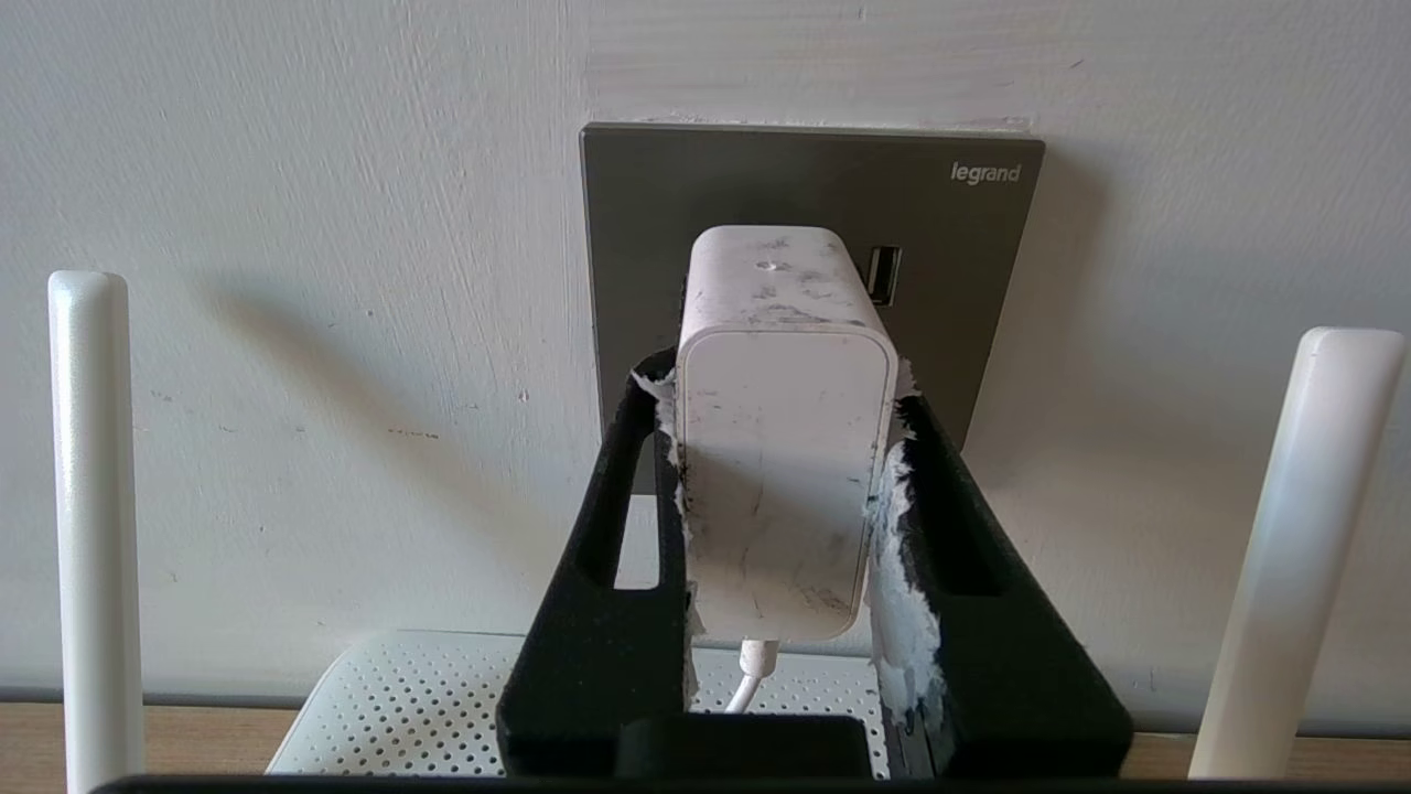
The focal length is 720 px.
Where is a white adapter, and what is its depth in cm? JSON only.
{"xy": [786, 354], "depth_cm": 9.6}
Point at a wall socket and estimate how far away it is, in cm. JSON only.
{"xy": [918, 194], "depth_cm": 14.5}
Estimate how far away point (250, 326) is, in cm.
17.5
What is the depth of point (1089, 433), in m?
0.192
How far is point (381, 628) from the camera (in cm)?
23.3
